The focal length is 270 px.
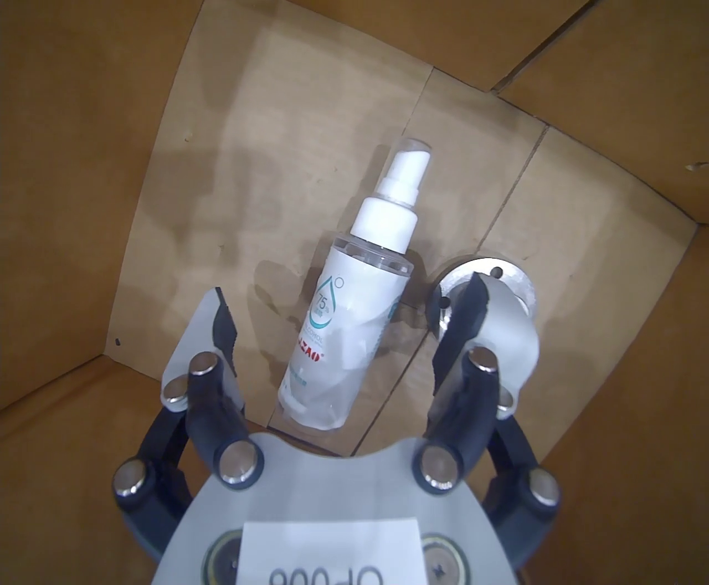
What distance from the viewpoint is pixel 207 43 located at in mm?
121

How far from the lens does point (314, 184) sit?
0.442 ft

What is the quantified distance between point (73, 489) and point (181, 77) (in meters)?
0.19

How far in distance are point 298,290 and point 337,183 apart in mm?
60

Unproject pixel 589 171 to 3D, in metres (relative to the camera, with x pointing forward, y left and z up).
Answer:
(0.124, -0.124, 0.057)

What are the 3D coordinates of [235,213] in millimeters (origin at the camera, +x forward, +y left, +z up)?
(139, 58, 37)

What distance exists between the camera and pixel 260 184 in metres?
0.14

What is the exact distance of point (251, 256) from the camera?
144mm

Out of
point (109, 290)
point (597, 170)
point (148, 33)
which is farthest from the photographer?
point (109, 290)

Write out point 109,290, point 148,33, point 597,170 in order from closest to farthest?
point 148,33, point 597,170, point 109,290

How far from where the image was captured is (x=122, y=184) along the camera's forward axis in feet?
0.42

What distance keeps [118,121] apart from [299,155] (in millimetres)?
80

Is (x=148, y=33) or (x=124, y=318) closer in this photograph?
(x=148, y=33)

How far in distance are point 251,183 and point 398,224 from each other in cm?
8.1

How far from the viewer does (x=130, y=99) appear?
0.362 ft

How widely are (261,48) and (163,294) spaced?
13.8cm

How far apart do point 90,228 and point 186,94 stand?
80 mm

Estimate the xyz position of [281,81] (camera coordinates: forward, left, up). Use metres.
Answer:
(0.125, 0.031, 0.098)

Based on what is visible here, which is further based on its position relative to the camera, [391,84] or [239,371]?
[239,371]

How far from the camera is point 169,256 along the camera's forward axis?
146 millimetres

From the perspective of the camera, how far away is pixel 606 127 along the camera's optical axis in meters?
0.10

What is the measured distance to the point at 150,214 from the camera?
0.462 feet

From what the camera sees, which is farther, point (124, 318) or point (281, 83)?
point (124, 318)
